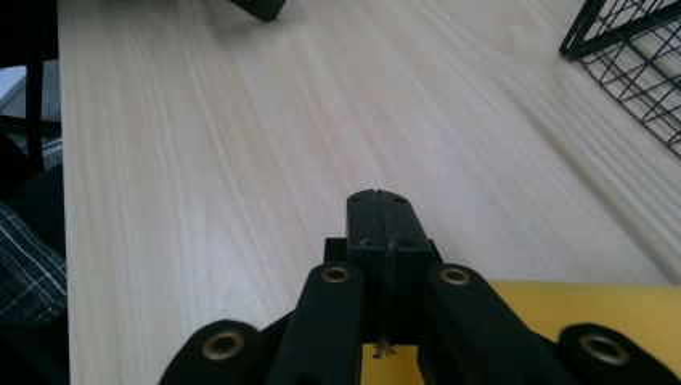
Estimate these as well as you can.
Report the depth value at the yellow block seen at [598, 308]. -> Around 9.6 cm.
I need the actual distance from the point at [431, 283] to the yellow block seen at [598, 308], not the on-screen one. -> Around 6.2 cm.
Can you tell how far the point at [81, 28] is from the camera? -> Around 25.0 cm.
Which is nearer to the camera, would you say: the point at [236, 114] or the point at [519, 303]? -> The point at [519, 303].
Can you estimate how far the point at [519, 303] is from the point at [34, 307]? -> Around 25.4 cm.
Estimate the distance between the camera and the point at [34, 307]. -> Around 20.2 cm.
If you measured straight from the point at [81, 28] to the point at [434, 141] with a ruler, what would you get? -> Around 26.5 cm.
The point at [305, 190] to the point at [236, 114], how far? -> Around 6.3 cm.
